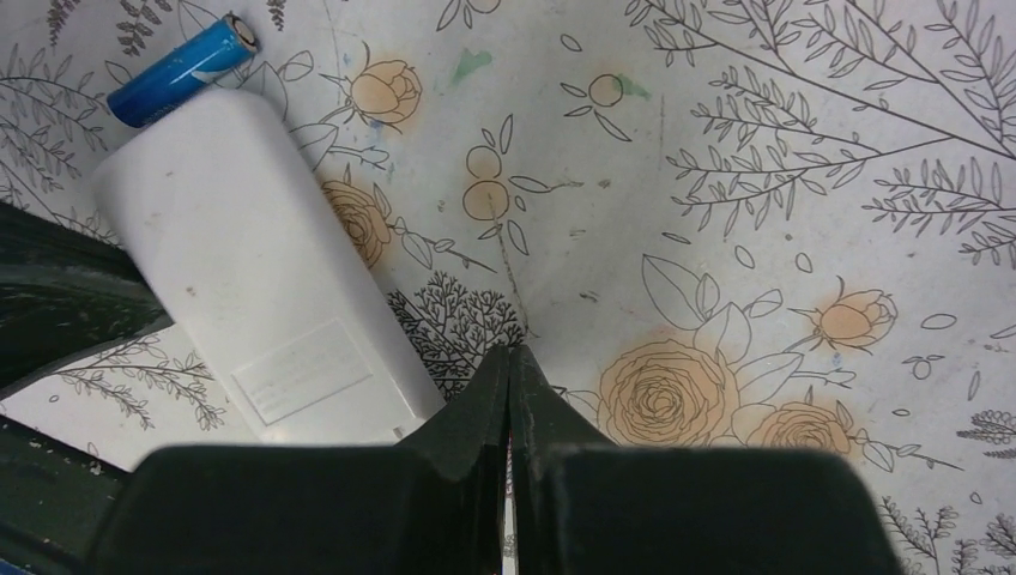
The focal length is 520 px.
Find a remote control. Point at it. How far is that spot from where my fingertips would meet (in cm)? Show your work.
Where the fingertips would meet: at (510, 357), depth: about 14.9 cm
Remote control: at (259, 300), depth: about 13.7 cm
Ahead = object depth - fingertip depth = 13.7 - 14.9 = -1.2 cm
Right of the fingertips: about -6.7 cm
Down from the fingertips: about -1.6 cm
Total distance = sqrt(ahead^2 + right^2 + down^2) = sqrt((-1.2)^2 + (-6.7)^2 + (-1.6)^2) = 7.0 cm
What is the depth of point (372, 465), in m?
0.033
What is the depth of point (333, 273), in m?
0.134
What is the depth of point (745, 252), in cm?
13.8
